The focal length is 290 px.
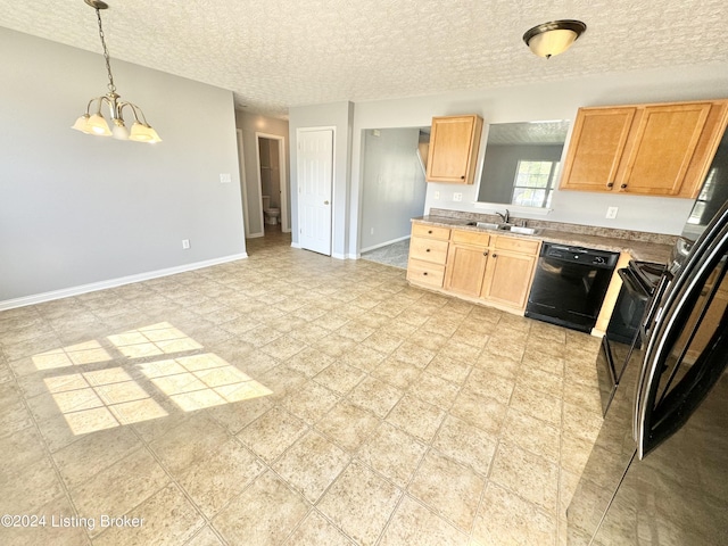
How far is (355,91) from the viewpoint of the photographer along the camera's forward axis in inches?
151

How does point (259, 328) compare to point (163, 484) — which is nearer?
point (163, 484)

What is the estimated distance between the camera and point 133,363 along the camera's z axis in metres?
2.12

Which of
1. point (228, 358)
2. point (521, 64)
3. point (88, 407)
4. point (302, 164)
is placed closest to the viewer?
point (88, 407)

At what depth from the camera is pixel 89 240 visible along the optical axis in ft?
10.4

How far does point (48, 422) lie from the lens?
1605mm

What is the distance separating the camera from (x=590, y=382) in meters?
2.16

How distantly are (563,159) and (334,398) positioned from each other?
3.40 m

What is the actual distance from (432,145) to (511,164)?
0.97 meters

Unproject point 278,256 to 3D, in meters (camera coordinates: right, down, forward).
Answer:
(-1.50, -0.29, 4.98)

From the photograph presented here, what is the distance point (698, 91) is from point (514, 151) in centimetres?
146

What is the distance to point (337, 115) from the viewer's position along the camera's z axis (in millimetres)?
4441

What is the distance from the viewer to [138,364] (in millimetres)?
2109

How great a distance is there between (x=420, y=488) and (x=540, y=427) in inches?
35.7

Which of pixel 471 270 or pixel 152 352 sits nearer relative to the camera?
pixel 152 352

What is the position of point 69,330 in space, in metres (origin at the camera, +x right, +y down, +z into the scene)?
(-2.57, 0.50, 2.49)

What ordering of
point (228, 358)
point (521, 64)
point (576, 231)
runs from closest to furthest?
point (228, 358), point (521, 64), point (576, 231)

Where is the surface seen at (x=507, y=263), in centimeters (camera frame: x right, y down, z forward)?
(157, -11, 311)

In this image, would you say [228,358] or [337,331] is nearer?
[228,358]

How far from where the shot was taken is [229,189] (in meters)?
4.38

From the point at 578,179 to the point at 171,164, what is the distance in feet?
15.5

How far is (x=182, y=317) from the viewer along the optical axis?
280 cm

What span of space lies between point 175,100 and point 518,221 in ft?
14.7
